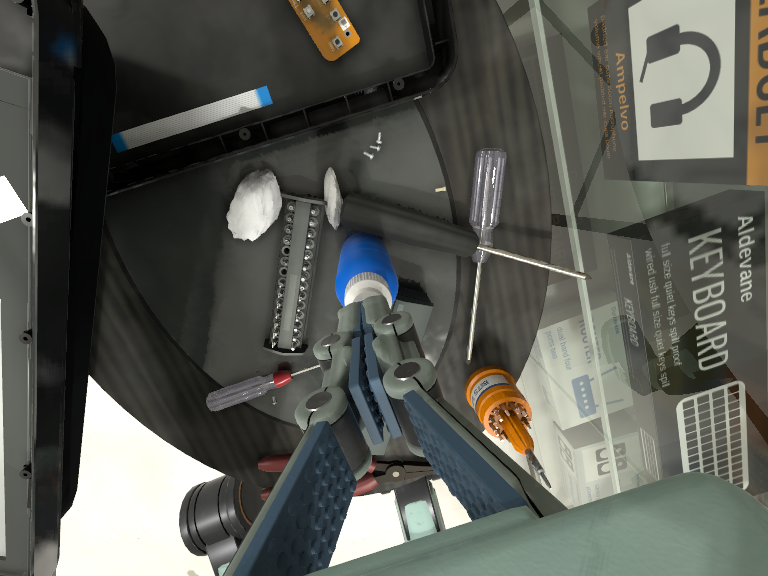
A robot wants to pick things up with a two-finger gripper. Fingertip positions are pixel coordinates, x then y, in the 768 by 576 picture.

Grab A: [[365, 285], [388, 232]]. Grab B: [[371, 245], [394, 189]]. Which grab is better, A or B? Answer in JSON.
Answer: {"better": "B", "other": "finger_hits_object"}

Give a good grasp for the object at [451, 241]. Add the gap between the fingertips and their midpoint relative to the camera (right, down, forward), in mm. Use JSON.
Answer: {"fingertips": [[368, 244], [391, 189]], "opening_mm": 52, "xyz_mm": [-4, -61, 318]}

